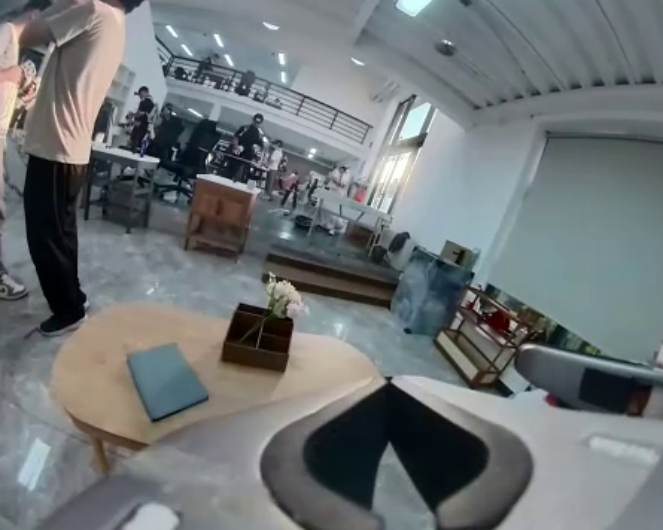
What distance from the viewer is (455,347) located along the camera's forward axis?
5.447 ft

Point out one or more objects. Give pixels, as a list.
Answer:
- teal book (167,378)
- coffee table (84,375)

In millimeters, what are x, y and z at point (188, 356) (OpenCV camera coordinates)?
(-421, 260, 597)

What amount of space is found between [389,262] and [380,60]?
8.421 ft

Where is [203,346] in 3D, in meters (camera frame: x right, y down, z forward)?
(-0.402, 0.246, 0.654)

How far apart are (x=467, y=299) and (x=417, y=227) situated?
4.577ft

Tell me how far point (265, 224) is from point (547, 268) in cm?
334.5

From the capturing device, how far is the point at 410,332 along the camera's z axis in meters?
2.01

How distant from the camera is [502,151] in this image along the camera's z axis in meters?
1.78

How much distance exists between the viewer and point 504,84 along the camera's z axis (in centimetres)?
146.6

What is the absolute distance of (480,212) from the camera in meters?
1.99

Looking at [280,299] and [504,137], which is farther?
[504,137]

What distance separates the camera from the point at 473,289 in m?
1.69

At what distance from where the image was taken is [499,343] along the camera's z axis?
1.29 meters

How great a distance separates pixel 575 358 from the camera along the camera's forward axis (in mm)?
90

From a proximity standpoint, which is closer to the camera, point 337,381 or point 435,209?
point 337,381

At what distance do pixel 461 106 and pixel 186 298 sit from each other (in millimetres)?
3453

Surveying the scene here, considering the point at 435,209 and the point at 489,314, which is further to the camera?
the point at 435,209
